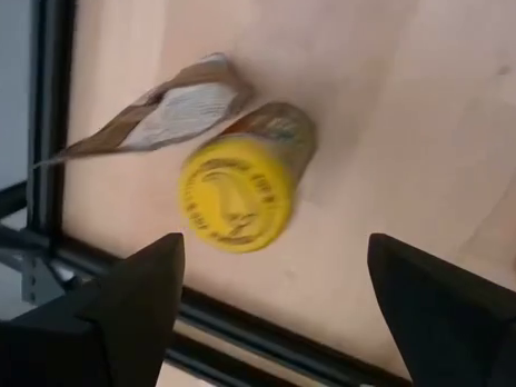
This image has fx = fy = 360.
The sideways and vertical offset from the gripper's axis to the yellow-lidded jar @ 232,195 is 1.5 cm to the left and 0.6 cm up.
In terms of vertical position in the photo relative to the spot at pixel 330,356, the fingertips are further up.
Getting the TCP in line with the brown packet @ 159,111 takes 5.0 cm to the left and 3.3 cm up.
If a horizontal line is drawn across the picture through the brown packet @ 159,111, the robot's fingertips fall below it.
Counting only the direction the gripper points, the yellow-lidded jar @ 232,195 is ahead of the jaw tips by 3.3 cm.
